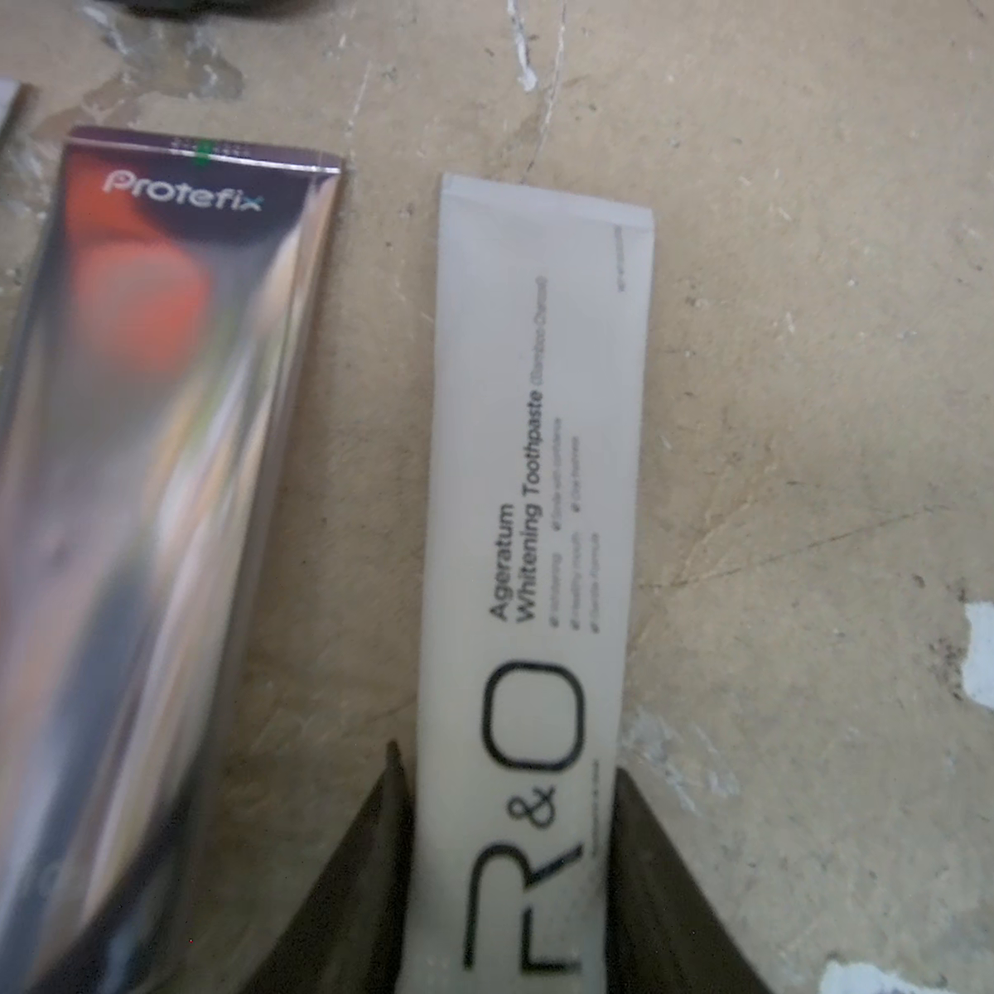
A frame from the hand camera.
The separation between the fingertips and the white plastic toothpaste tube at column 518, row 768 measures 1.0 inches.
